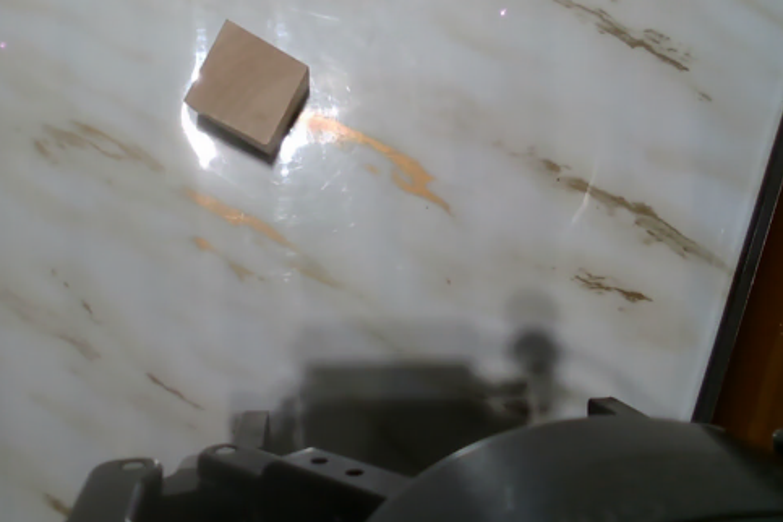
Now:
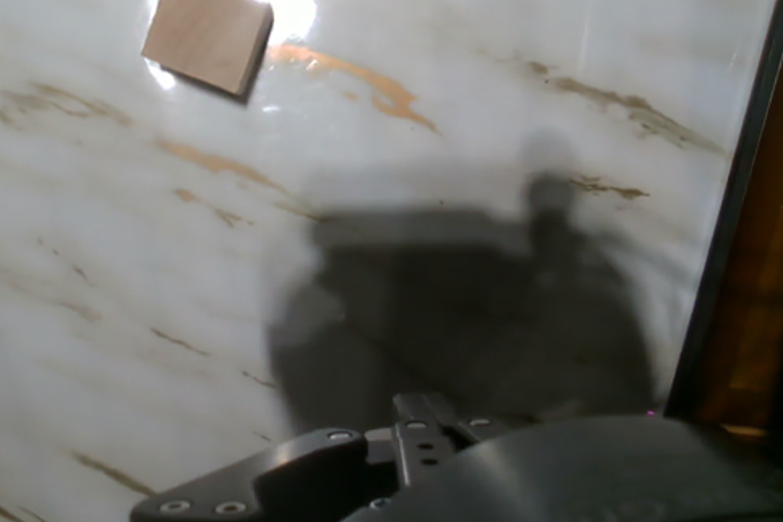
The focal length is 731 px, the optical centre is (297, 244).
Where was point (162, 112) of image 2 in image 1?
[193, 163]
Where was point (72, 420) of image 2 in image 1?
[51, 460]
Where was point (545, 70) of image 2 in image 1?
[557, 169]
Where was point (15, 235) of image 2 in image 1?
[30, 263]
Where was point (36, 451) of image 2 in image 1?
[9, 489]
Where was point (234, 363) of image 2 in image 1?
[224, 420]
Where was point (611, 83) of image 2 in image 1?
[620, 189]
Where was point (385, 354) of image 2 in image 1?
[377, 429]
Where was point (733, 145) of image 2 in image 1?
[734, 262]
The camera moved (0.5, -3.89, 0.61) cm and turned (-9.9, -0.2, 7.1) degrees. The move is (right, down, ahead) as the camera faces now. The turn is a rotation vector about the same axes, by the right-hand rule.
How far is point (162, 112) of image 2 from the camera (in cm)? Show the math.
Same point in image 1: (193, 163)
Lens distortion: small
With the camera's turn undone = (193, 163) rotated by (9.9, 0.2, -7.1) degrees = (175, 46)
Disparity in y = 46 − 112 = -66 px
Pixels from centre = 46 − 244 = -198 px
Depth = (focal length × move down − pixels from centre × move ahead) / disparity = (731 × (-3.89) − (-198) × 0.61) / (-66) = (-2843.59 − (-120.78)) / (-66) = -2722.81 / (-66) = 41.3 cm
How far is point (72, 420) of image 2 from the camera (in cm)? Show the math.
Same point in image 1: (51, 460)
Lens distortion: small
With the camera's turn undone = (51, 460) rotated by (9.9, 0.2, -7.1) degrees = (83, 355)
Disparity in y = 355 − 420 = -65 px
Pixels from centre = 355 − 244 = 111 px
Depth = (focal length × move down − pixels from centre × move ahead) / disparity = (731 × (-3.89) − 111 × 0.61) / (-65) = (-2843.59 − 67.71) / (-65) = -2911.3 / (-65) = 44.8 cm
